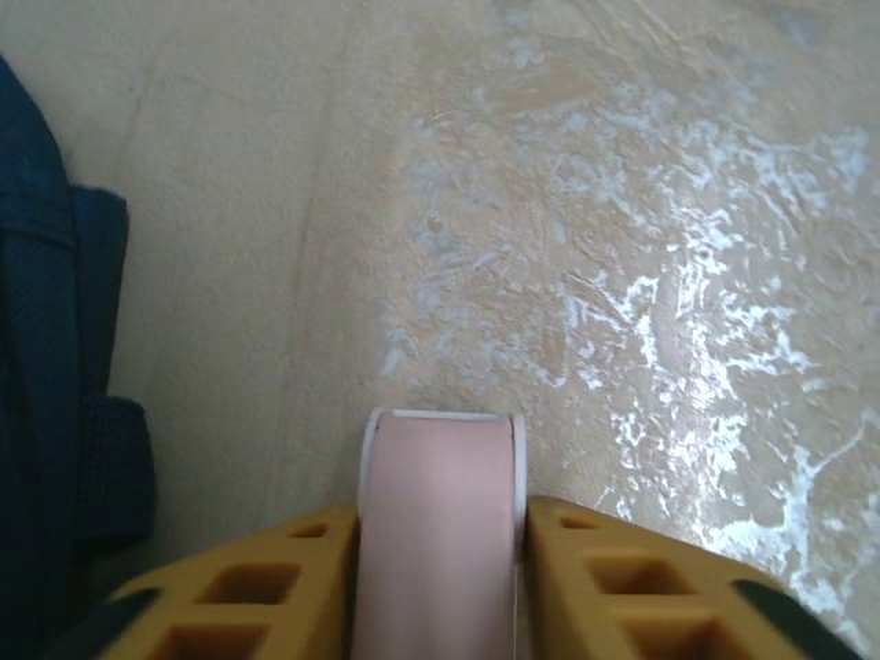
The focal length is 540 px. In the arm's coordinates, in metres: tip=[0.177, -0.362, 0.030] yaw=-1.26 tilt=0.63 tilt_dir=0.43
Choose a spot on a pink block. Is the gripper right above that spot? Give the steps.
Pink block: pixel (440, 481)
Spot straight below the gripper: (438, 522)
Offset right in the picture ≈ 0.001 m
Offset up in the picture ≈ 0.008 m
Picture right, in the arm's axes = (cos(yaw), sin(yaw)) = (cos(-1.26), sin(-1.26)) = (0.306, -0.952)
Picture up, in the arm's axes = (-sin(yaw), cos(yaw)) = (0.952, 0.306)
Move = offset right × picture right + offset up × picture up = 0.001 × (0.306, -0.952) + 0.008 × (0.952, 0.306) = (0.008, 0.001) m
Goal = tip + move = (0.177, -0.362) + (0.008, 0.001) = (0.185, -0.361) m
Distance to move = √(0.008² + 0.001²) = 0.008 m
Lined up (within 0.02 m)? 0.008 < 0.02, so yes
